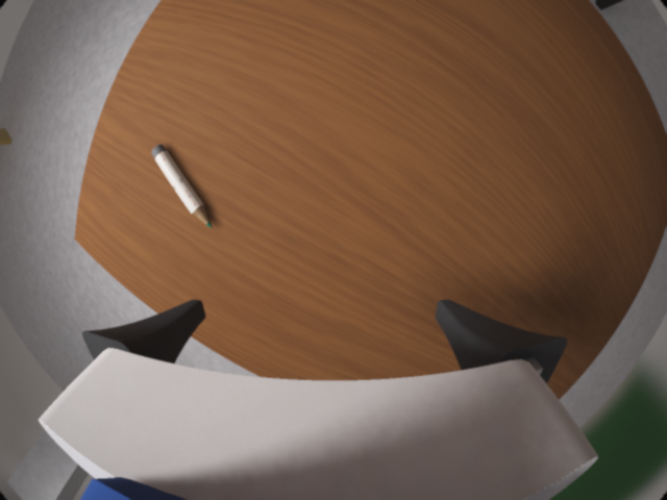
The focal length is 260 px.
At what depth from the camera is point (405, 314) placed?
269 mm

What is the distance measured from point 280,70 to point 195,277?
0.241 metres

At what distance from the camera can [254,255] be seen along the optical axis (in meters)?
0.255

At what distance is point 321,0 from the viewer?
17.1 cm

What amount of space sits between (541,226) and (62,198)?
2269 mm

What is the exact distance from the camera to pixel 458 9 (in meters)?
0.163

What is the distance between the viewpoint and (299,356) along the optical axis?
29.3 centimetres

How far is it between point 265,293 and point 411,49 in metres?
0.294

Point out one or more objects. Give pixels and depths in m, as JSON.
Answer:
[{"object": "marker", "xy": [179, 183], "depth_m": 0.220}]

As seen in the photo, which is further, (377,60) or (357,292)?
(357,292)

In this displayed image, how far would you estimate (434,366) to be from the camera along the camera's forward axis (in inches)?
11.54

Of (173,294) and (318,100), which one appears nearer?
(318,100)

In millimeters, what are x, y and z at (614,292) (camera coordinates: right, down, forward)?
(506, 76, 254)

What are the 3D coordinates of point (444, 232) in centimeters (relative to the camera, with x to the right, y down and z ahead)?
(11.1, -1.7, 24.0)

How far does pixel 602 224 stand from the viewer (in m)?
0.223

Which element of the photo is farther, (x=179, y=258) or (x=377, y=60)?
(x=179, y=258)

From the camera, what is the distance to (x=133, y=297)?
3.897 feet

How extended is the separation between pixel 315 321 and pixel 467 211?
20.0cm
